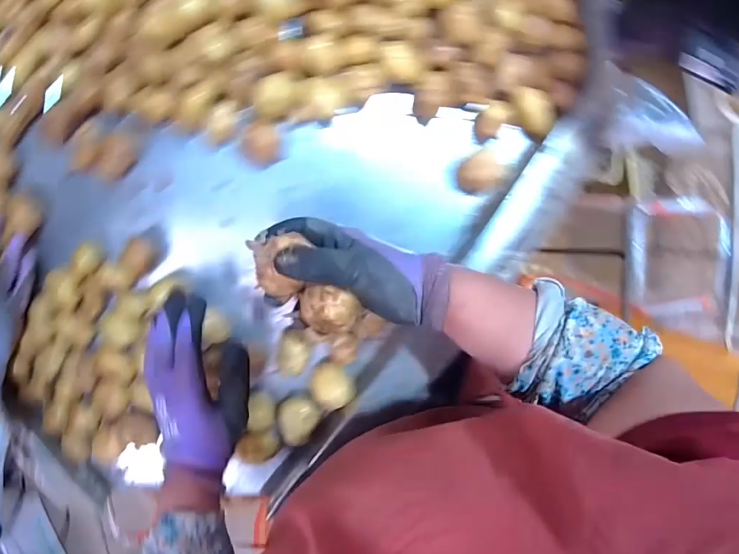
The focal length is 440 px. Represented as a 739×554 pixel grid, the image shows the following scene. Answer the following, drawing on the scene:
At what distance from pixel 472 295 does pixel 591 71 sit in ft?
1.018

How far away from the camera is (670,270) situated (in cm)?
89.8

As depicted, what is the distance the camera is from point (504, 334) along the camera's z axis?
1.009ft

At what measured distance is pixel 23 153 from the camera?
370 millimetres

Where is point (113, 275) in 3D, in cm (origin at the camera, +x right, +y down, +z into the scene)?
(-26.5, -0.3, 40.3)

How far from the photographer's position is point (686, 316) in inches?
33.56

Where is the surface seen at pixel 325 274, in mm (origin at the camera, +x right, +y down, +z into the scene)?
(-30, -2, 307)

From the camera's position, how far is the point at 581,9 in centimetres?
39.9

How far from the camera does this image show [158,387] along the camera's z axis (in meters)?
0.339

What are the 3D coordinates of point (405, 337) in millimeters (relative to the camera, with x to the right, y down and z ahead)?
(36, 60, 433)

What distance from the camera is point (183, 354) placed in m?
0.334

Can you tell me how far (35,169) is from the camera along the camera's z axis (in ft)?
1.211

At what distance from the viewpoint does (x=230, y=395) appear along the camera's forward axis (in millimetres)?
351
